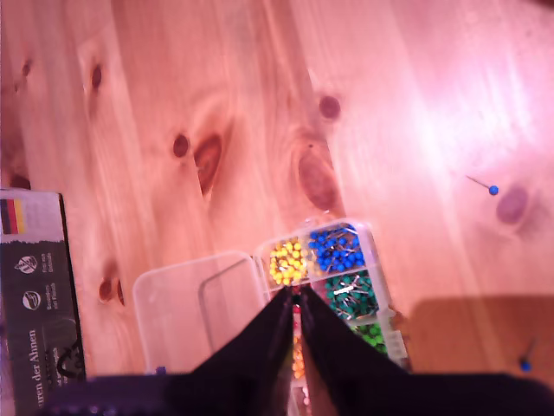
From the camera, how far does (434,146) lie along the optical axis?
0.190 meters

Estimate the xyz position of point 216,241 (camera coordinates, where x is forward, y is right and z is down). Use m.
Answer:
(0.254, -0.043, 0.018)

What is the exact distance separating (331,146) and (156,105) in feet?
0.454

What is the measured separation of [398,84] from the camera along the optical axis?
7.82 inches

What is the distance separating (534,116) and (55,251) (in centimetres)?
33.4

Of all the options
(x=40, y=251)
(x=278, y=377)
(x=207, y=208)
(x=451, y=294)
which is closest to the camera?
(x=278, y=377)

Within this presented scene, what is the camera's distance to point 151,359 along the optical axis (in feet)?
0.919

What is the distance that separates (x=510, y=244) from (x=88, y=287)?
29.6 centimetres

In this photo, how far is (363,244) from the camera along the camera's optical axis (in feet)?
0.642

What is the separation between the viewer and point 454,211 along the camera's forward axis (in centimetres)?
18.6

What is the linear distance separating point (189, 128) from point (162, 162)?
0.033 metres

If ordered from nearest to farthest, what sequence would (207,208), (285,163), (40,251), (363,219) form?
1. (363,219)
2. (285,163)
3. (207,208)
4. (40,251)

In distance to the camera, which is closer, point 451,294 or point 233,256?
point 451,294

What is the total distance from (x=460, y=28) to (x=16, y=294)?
32.8 centimetres

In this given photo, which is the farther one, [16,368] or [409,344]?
[16,368]

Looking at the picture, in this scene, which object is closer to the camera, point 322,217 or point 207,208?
point 322,217

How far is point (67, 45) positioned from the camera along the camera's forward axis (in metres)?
0.327

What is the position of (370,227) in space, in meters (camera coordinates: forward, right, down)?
(0.206, 0.046, 0.008)

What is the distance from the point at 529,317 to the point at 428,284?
0.141 ft

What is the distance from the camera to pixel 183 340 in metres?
0.267

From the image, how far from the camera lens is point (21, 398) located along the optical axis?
27.1 centimetres

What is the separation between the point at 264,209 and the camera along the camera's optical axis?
0.237 m

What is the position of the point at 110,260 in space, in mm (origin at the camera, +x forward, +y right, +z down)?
(302, -133, 37)
